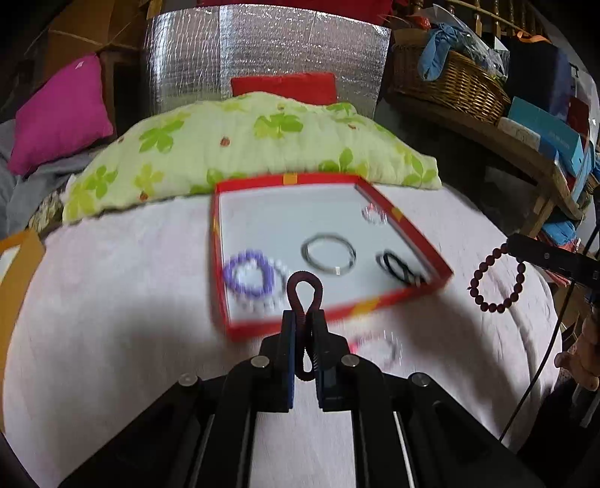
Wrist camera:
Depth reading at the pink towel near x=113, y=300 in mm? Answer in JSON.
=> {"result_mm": 194}
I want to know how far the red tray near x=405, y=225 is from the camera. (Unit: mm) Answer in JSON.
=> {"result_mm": 321}
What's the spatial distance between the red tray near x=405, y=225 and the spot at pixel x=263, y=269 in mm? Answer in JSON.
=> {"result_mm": 222}
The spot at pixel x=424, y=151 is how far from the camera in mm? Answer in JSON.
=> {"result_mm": 1000}
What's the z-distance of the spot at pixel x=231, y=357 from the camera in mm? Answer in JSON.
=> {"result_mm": 179}
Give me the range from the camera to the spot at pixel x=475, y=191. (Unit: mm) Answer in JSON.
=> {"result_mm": 739}
